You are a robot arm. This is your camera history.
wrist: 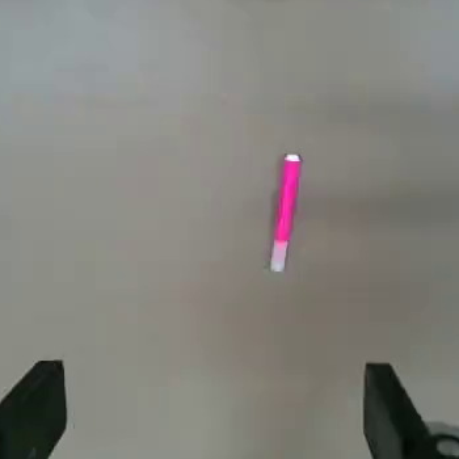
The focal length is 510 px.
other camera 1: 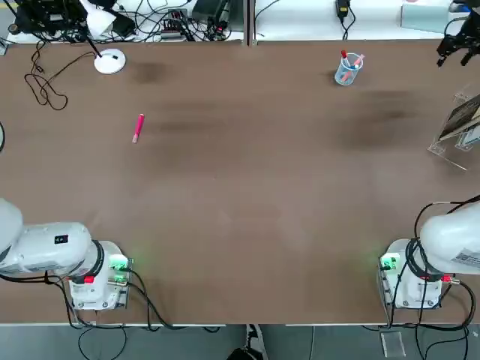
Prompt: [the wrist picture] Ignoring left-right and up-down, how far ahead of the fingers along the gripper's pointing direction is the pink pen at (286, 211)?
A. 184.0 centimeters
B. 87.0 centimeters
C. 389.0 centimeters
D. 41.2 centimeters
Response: D

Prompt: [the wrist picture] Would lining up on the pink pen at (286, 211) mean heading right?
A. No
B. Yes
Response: B

